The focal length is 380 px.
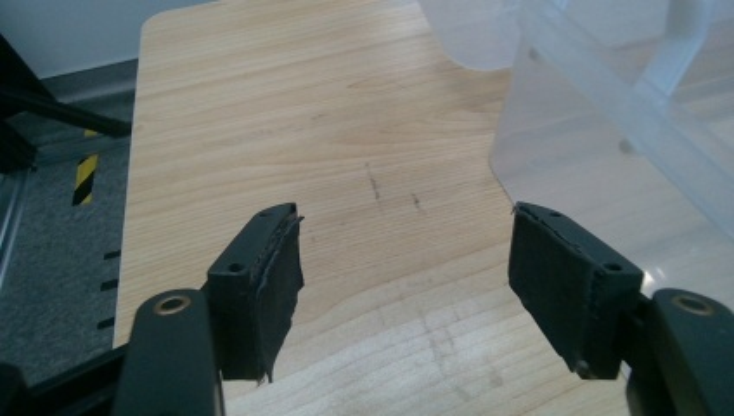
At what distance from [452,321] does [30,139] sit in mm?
1472

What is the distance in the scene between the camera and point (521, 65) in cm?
17.9

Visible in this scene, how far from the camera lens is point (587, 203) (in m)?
0.161

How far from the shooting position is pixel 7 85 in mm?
955

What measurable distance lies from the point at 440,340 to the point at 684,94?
25.4 cm

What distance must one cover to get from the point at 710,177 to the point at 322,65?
0.266 m

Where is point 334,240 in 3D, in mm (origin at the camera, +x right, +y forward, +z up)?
(-18, 211, -18)

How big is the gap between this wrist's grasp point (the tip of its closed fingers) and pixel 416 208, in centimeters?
10.8

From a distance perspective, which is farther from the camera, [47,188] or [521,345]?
[47,188]

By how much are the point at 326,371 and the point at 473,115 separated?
0.191 m

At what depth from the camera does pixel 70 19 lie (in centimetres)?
112.3

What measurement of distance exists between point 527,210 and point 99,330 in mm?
976

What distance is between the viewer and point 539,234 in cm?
9.0

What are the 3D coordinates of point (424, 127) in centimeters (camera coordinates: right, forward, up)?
(3.9, 25.8, 5.5)

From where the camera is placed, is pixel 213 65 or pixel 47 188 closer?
pixel 213 65

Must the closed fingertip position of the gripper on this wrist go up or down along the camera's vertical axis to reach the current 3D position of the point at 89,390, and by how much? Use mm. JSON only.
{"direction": "down", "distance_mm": 21}

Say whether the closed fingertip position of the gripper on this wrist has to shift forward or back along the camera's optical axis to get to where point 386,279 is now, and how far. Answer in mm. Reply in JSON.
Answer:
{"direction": "forward", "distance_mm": 82}

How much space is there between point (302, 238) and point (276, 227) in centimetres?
12.7

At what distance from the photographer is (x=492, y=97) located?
0.273m

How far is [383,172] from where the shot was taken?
9.34 inches

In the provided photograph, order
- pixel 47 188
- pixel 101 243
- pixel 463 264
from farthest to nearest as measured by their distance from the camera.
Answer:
pixel 47 188 > pixel 101 243 > pixel 463 264

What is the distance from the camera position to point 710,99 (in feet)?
0.851

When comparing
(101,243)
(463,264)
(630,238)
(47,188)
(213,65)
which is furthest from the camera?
(47,188)

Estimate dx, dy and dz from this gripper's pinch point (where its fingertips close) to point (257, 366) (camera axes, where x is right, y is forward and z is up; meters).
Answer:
(-0.031, -0.041, -0.023)

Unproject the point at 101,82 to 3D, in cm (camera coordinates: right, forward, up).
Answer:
(-91.4, 127.7, 42.8)

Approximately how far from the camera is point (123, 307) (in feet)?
0.631

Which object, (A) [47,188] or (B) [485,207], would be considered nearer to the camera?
(B) [485,207]
